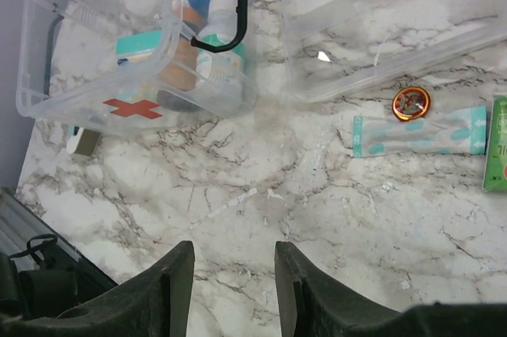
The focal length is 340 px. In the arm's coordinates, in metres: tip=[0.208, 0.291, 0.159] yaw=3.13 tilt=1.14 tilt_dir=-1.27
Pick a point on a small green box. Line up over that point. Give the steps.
Small green box: pixel (503, 168)
Spot straight below the gripper: (339, 252)
Offset right in the image ≈ 0.110 m
Offset up in the image ≈ 0.047 m
Image right, in the arm's axes = (cos(yaw), sin(yaw)) = (cos(3.13), sin(3.13)) = (-1.000, 0.012)
Image up, in the arm's axes = (-sin(yaw), cos(yaw)) = (-0.012, -1.000)
Move = offset right × image right + offset up × image up = 0.110 × (-1.000, 0.012) + 0.047 × (-0.012, -1.000) = (-0.111, -0.046) m
New position = tip + move = (0.208, 0.291) + (-0.111, -0.046) = (0.097, 0.245) m
Length of the move = √((-0.111)² + (-0.046)²) = 0.120 m
Lined up to begin with (within 0.02 m)? 0.120 ≥ 0.02, so no
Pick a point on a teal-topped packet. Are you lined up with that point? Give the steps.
Teal-topped packet: pixel (457, 132)
Spot straight below the gripper: (339, 252)
Offset right in the image ≈ 0.089 m
Offset up in the image ≈ 0.078 m
Image right, in the arm's axes = (cos(yaw), sin(yaw)) = (cos(3.13), sin(3.13)) = (-1.000, 0.012)
Image up, in the arm's axes = (-sin(yaw), cos(yaw)) = (-0.012, -1.000)
Move = offset right × image right + offset up × image up = 0.089 × (-1.000, 0.012) + 0.078 × (-0.012, -1.000) = (-0.090, -0.077) m
New position = tip + move = (0.208, 0.291) + (-0.090, -0.077) = (0.118, 0.214) m
Length of the move = √((-0.090)² + (-0.077)²) = 0.118 m
Lined up (within 0.02 m)? 0.118 ≥ 0.02, so no
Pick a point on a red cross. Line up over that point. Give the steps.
Red cross: pixel (142, 108)
Spot straight below the gripper: (339, 252)
Offset right in the image ≈ -0.164 m
Offset up in the image ≈ 0.139 m
Image right, in the arm's axes = (cos(yaw), sin(yaw)) = (cos(3.13), sin(3.13)) = (-1.000, 0.012)
Image up, in the arm's axes = (-sin(yaw), cos(yaw)) = (-0.012, -1.000)
Move = offset right × image right + offset up × image up = -0.164 × (-1.000, 0.012) + 0.139 × (-0.012, -1.000) = (0.162, -0.141) m
New position = tip + move = (0.208, 0.291) + (0.162, -0.141) = (0.370, 0.150) m
Length of the move = √(0.162² + (-0.141)²) = 0.215 m
Lined up to begin with (within 0.02 m)? 0.215 ≥ 0.02, so no
